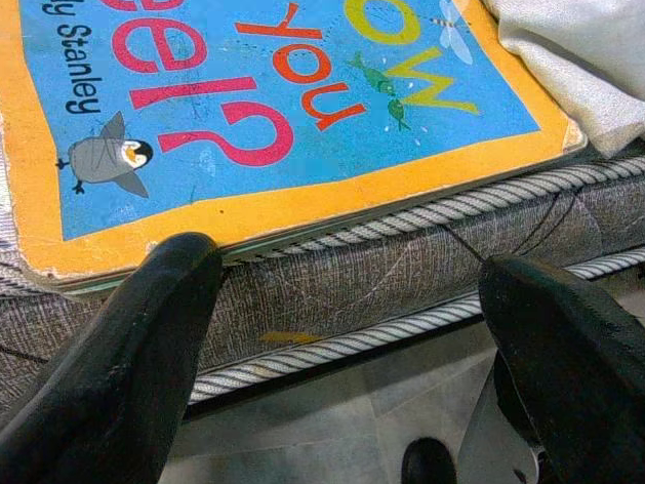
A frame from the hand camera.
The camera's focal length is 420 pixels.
[request] Checking: how far is the spot at (30,156) from my camera right now? Round it.
[reply] about 4 in
[request] camera to the spot at (431,159) distance pls
Round it.
[reply] about 5 in
[request] Depth to the spot at (442,256), please. Round it.
[reply] about 6 in
[request] Estimate depth: the spot at (347,97). Round it.
[reply] about 5 in
[request] what depth is the spot at (468,269) at
Round it.
[reply] about 6 in
